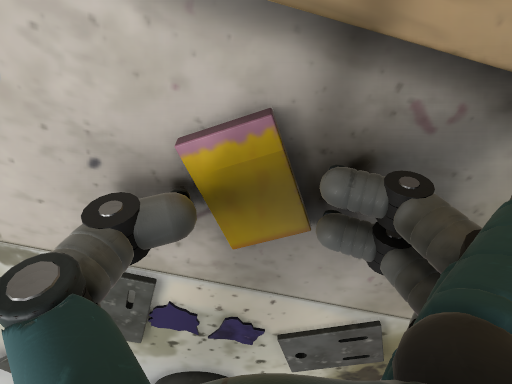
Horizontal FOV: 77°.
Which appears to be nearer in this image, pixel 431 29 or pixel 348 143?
pixel 431 29

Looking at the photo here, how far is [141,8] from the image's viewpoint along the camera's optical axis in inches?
3.97

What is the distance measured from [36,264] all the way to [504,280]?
11.2 cm

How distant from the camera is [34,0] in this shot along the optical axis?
10.0 cm

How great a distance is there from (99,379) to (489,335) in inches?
2.86

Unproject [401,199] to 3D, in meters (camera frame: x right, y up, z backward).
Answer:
(0.047, -0.002, -0.105)

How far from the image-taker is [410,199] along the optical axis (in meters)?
0.10

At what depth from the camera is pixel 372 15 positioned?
0.276ft

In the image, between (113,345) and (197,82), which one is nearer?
(113,345)

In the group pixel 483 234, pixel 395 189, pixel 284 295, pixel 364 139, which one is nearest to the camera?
pixel 483 234

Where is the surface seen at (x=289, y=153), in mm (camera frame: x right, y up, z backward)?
(14, 16, -132)

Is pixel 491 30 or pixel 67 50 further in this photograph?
pixel 67 50

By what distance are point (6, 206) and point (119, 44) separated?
0.10 m

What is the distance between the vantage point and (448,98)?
0.12 m

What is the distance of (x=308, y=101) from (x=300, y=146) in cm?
1.9

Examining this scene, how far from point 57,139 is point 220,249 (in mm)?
87

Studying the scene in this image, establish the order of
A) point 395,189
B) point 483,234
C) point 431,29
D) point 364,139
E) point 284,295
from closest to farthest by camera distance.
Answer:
point 483,234, point 431,29, point 395,189, point 364,139, point 284,295

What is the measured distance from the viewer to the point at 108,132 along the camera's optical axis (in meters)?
0.13

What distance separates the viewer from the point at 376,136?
127 millimetres

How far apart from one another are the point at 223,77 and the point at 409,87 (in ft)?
0.22

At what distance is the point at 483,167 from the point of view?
5.33 inches

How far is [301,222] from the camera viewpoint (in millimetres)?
145

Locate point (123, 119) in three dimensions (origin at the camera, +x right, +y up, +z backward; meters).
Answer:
(-0.050, 0.027, -0.123)
